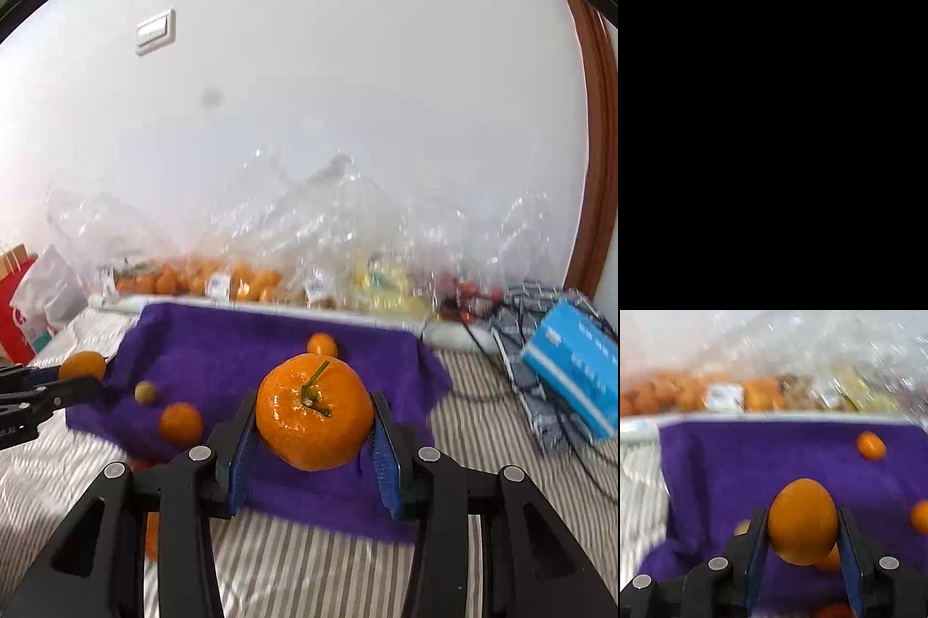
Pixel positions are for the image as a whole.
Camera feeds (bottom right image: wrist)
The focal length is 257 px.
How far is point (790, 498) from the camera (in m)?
0.108
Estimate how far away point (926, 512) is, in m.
0.235
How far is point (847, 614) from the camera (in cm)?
15.8
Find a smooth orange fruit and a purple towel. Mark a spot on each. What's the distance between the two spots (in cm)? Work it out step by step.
Smooth orange fruit: pixel (803, 521), depth ~ 10.1 cm
Purple towel: pixel (765, 469), depth ~ 28.4 cm
Gap in the image plane ~ 4.2 cm
Depth gap = 28.4 - 10.1 = 18.3 cm
Distance = sqrt(gap in the image plane**2 + depth gap**2) = sqrt(4.2**2 + 18.3**2) = 18.8 cm
